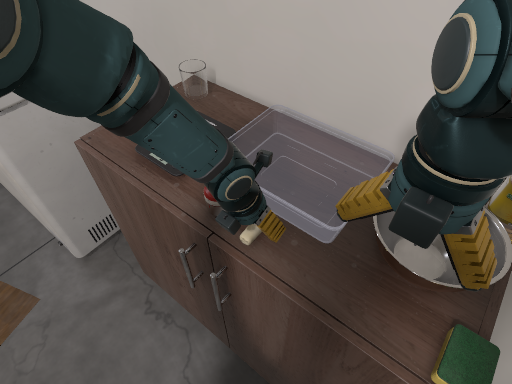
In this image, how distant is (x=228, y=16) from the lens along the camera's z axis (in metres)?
0.876

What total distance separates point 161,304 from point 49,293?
50.3cm

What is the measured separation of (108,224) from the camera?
5.044 feet

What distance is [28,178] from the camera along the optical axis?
113.8cm

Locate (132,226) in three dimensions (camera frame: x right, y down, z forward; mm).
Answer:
(-387, 108, 1031)

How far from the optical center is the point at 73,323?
4.430ft

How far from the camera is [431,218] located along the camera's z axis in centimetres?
22.8

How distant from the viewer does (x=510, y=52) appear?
15.6 centimetres

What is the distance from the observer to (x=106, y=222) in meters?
1.522

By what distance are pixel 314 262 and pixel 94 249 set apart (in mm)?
1316

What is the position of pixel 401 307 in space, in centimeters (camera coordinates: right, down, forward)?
(25.2, 20.0, 57.0)

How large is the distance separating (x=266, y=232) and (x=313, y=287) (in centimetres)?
13.5

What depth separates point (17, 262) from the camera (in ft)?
5.059

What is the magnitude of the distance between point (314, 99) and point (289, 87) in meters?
0.080

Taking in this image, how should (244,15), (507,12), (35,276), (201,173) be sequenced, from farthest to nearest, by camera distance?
(35,276), (244,15), (201,173), (507,12)

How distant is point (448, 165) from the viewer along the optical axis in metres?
0.216

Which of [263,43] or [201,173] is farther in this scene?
[263,43]

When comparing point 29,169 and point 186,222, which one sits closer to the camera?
point 186,222

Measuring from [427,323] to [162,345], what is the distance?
1.059 m

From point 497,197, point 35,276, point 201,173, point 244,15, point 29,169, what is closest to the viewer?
point 201,173

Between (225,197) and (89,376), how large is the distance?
3.854ft

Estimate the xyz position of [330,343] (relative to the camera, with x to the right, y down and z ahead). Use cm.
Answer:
(13.3, 27.1, 58.9)

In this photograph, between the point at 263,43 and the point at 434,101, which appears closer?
the point at 434,101
